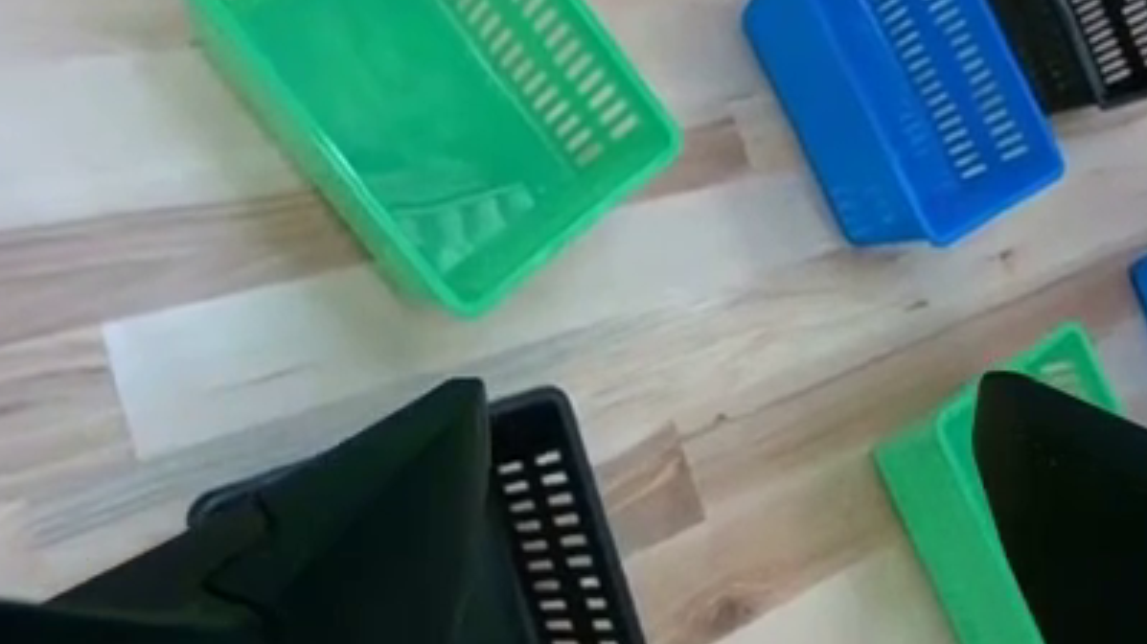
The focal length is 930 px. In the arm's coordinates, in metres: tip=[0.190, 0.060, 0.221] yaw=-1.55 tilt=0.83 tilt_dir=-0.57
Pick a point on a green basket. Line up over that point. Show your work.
Green basket: pixel (412, 47)
Spot straight below the gripper: (306, 504)
Error right in the image ≈ 0.021 m
Error up in the image ≈ 0.171 m
Image right, in the arm's axes = (cos(yaw), sin(yaw)) = (cos(-1.55), sin(-1.55)) = (0.021, -1.000)
Image up, in the arm's axes = (-sin(yaw), cos(yaw)) = (1.000, 0.021)
Move = error right · image right + error up · image up = 0.021 · (0.021, -1.000) + 0.171 · (1.000, 0.021) = (0.171, -0.017) m
Target = tip + move = (0.190, 0.060) + (0.171, -0.017) = (0.361, 0.043) m
Length of the move = √(0.171² + (-0.017)²) = 0.172 m
Lined up already (within 0.02 m)? 0.172 ≥ 0.02, so no
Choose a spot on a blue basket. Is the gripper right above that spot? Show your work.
Blue basket: pixel (872, 27)
Spot straight below the gripper: (306, 504)
Error right in the image ≈ 0.261 m
Error up in the image ≈ 0.253 m
Image right, in the arm's axes = (cos(yaw), sin(yaw)) = (cos(-1.55), sin(-1.55)) = (0.021, -1.000)
Image up, in the arm's axes = (-sin(yaw), cos(yaw)) = (1.000, 0.021)
Move = error right · image right + error up · image up = 0.261 · (0.021, -1.000) + 0.253 · (1.000, 0.021) = (0.258, -0.256) m
Target = tip + move = (0.190, 0.060) + (0.258, -0.256) = (0.448, -0.196) m
Length of the move = √(0.258² + (-0.256)²) = 0.363 m
Lined up (within 0.02 m)? 0.363 ≥ 0.02, so no
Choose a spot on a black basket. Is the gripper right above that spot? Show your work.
Black basket: pixel (544, 495)
Spot straight below the gripper: (306, 504)
Error right in the image ≈ 0.068 m
Error up in the image ≈ 0.003 m
Image right, in the arm's axes = (cos(yaw), sin(yaw)) = (cos(-1.55), sin(-1.55)) = (0.021, -1.000)
Image up, in the arm's axes = (-sin(yaw), cos(yaw)) = (1.000, 0.021)
Move = error right · image right + error up · image up = 0.068 · (0.021, -1.000) + 0.003 · (1.000, 0.021) = (0.004, -0.068) m
Target = tip + move = (0.190, 0.060) + (0.004, -0.068) = (0.194, -0.008) m
Length of the move = √(0.004² + (-0.068)²) = 0.068 m
Lined up (within 0.02 m)? 0.068 ≥ 0.02, so no
